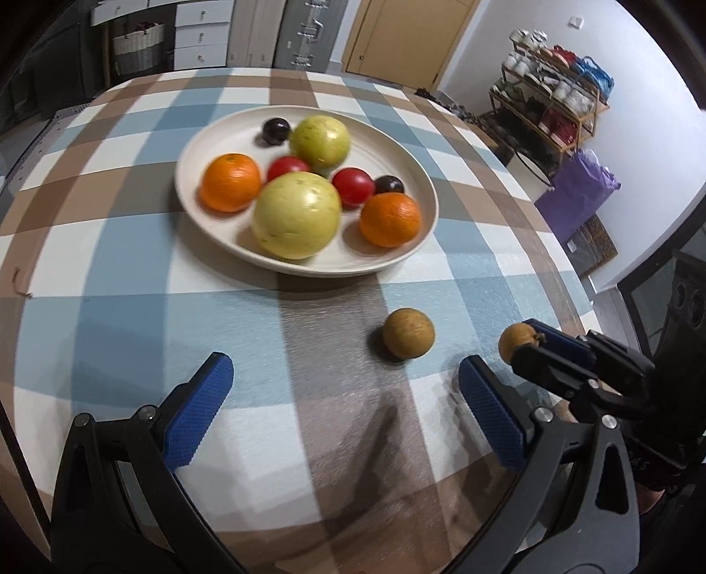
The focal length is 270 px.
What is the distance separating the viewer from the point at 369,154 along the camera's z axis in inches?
9.65

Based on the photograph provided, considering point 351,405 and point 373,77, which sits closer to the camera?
point 351,405

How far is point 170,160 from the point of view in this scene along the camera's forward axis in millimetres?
183

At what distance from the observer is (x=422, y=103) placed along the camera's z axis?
0.441m

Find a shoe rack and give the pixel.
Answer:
(551, 102)

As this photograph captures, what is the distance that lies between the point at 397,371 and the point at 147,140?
0.299 meters

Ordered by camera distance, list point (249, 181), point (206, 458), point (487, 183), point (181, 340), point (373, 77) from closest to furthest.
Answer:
point (206, 458)
point (181, 340)
point (249, 181)
point (487, 183)
point (373, 77)

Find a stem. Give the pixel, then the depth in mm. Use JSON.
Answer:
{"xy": [541, 337], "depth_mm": 125}

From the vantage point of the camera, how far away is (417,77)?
189.2 cm

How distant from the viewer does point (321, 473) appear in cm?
10.5

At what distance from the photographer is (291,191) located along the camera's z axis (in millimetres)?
126

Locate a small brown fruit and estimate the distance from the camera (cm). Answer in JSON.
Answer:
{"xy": [407, 333], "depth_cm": 13.3}

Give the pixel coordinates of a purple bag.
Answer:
[578, 189]

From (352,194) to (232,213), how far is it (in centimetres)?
8.3

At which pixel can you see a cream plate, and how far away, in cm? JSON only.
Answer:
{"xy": [410, 163], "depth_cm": 22.8}

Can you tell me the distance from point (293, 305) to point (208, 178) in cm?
9.4

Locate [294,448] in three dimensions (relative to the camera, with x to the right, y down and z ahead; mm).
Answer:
(-24, 82, 108)

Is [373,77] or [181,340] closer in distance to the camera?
[181,340]

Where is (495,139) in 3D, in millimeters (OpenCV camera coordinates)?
(891, -811, 1285)

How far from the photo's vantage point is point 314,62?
128.1 cm

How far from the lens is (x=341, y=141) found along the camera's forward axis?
178 mm

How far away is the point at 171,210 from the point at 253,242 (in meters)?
0.071
